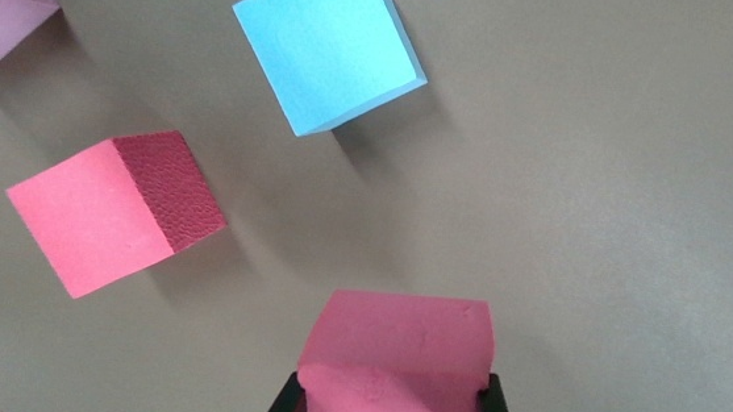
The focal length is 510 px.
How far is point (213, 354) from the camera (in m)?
0.32
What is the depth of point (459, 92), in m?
0.27
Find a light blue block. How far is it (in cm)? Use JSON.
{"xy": [330, 37], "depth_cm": 21.1}
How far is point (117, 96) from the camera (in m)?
0.28
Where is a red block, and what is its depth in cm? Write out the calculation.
Location: (113, 215)
Edge pixels: (87, 148), (146, 267)
Apparent size = √((146 − 87)² + (267 − 148)²) = 133 px
Real size ≈ 6.0 cm
Depth = focal length × real size ÷ apparent size = 510 × 6.0 ÷ 133 = 23.0 cm
